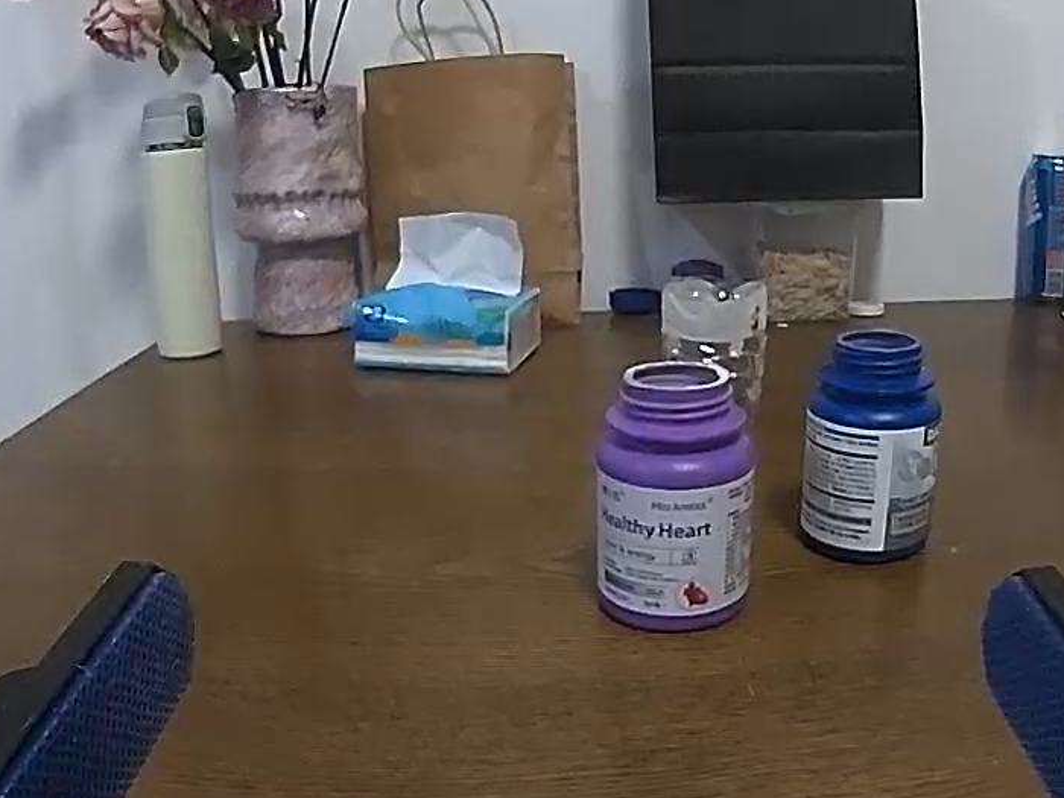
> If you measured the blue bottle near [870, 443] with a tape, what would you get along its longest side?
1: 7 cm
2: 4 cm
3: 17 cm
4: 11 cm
4
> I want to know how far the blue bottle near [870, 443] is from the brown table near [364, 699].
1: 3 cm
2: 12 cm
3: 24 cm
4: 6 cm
3
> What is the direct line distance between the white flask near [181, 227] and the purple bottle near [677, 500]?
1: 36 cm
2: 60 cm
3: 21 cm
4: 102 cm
2
